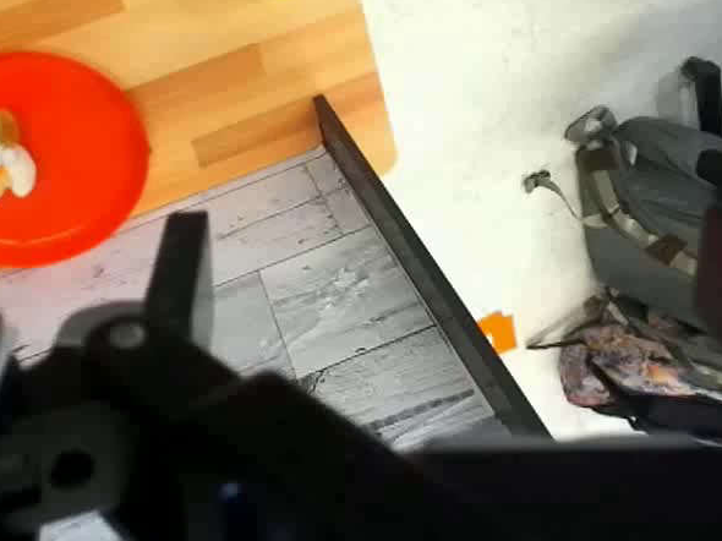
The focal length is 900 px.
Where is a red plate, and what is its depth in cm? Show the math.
Location: (80, 126)
Edge pixels: (21, 53), (21, 266)
Size in pixels = 266 − 53 = 213 px
Physical size ≈ 16.0 cm
Depth = focal length × physical size / size in pixels = 900 × 16.0 / 213 = 67.6 cm
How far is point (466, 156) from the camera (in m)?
1.435
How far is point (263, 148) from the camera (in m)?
0.717
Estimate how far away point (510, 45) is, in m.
1.369
